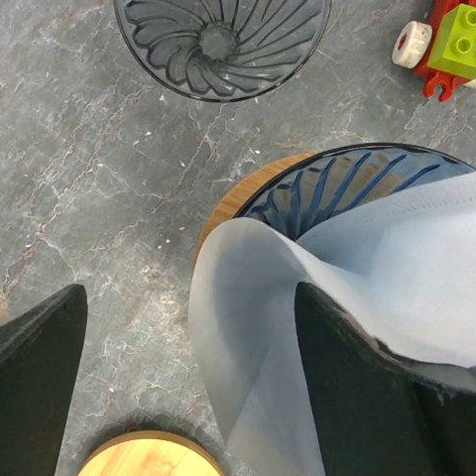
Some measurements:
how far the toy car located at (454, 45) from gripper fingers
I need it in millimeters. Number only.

225

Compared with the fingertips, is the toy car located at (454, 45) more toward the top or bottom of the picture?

top

